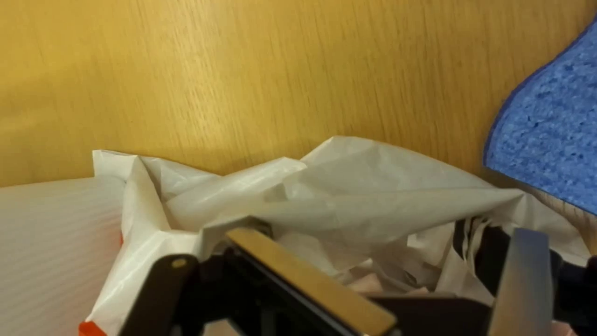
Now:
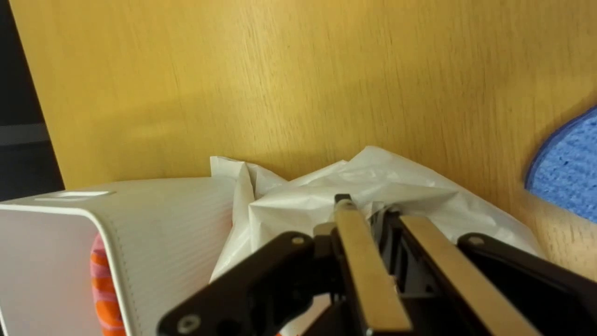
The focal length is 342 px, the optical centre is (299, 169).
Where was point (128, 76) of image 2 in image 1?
out of view
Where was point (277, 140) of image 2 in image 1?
[174, 125]
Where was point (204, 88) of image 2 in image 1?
[77, 61]
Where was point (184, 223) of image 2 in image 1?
[24, 242]
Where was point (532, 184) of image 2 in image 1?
[494, 157]
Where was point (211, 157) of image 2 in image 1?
[94, 152]
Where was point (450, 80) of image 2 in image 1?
[384, 29]
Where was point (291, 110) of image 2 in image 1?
[189, 83]
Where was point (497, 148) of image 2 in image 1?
[447, 116]
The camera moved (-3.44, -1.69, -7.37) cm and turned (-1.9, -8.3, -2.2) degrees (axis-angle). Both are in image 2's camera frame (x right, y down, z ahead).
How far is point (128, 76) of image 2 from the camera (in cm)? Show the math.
Same point in image 1: out of view, so can't triangulate
Depth ≈ 45.3 cm
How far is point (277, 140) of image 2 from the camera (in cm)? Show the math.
Same point in image 1: (174, 125)
Lens distortion: small
With the camera's turn undone = (174, 125) rotated by (1.9, 8.3, 2.2) degrees = (229, 112)
Parallax in x = 229 - 277 = -48 px
Pixels from centre = 229 - 299 = -70 px
Depth = (focal length × move right - pixels from centre × move ahead) / parallax = (342 × (-3.44) - (-70) × (-7.37)) / (-48) = (-1176.48 - 515.9) / (-48) = -1692.38 / (-48) = 35.3 cm
